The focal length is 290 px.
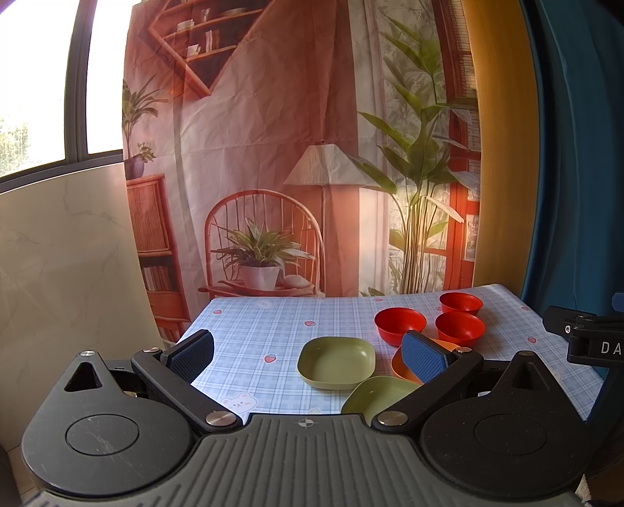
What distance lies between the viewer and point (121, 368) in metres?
0.084

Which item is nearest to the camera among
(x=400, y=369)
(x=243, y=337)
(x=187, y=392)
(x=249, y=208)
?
(x=187, y=392)

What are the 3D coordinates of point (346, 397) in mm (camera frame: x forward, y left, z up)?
(460, -60, -229)

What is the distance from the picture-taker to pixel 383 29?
2.096 ft

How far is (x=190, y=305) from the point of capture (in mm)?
1045

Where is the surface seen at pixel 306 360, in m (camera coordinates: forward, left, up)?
(0.540, 0.008, -0.187)

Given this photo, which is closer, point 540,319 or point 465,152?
point 540,319

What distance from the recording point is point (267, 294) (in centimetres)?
97.0

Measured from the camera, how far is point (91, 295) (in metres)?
0.929

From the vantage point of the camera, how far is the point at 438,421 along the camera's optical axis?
5.6 centimetres

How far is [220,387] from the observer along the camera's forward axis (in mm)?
494

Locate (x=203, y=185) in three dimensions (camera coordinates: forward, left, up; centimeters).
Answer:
(86.9, 34.2, 24.8)

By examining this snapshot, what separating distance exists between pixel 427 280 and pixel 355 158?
17.24 inches

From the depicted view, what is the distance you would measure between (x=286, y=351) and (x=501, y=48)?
1.112 meters

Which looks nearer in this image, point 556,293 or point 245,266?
point 556,293

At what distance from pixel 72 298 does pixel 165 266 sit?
0.428 meters

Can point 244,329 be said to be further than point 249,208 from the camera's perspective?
No

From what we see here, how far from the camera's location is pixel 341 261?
90.7cm

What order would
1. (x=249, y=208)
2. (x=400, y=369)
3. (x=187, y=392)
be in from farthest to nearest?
(x=249, y=208) → (x=400, y=369) → (x=187, y=392)

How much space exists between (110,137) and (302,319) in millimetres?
1194

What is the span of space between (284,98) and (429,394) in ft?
2.828

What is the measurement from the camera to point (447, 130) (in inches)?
28.45

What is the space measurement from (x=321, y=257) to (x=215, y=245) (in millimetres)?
355
